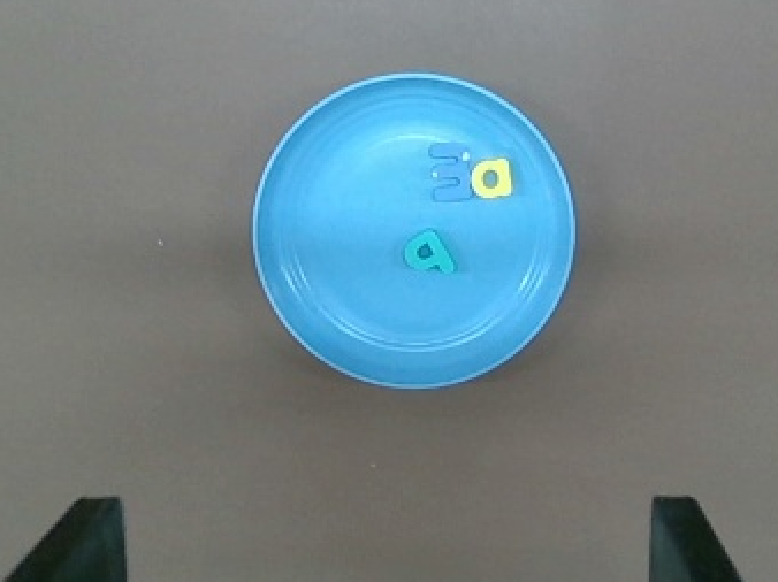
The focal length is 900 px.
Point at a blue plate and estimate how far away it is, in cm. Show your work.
Position in the image: (410, 228)
Edge pixels: (254, 231), (574, 231)
Apparent span = 574 - 254 = 320 px
Real span ≈ 19.7 cm
Distance = focal length · real span / apparent span = 900 · 19.7 / 320 = 55.4 cm
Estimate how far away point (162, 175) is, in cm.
56.4
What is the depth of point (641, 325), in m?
0.587
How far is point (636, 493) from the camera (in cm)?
60.2
